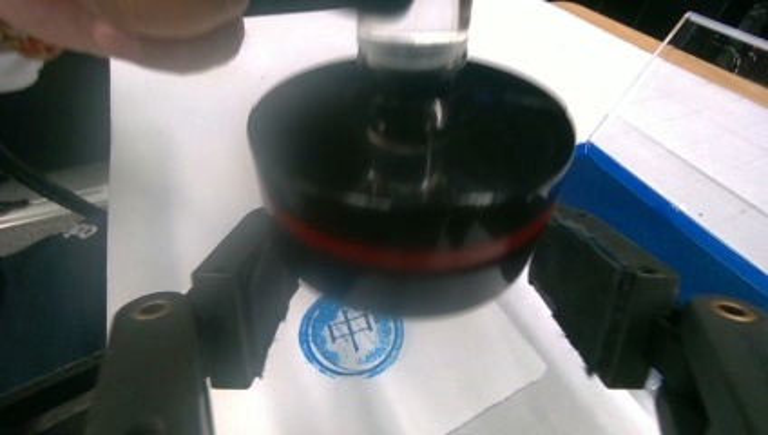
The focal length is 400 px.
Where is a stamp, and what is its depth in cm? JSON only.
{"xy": [350, 339], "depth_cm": 16.6}
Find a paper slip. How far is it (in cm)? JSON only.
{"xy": [368, 374], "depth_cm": 15.7}
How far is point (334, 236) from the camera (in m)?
0.078
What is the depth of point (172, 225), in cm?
20.7
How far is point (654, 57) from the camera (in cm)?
22.7
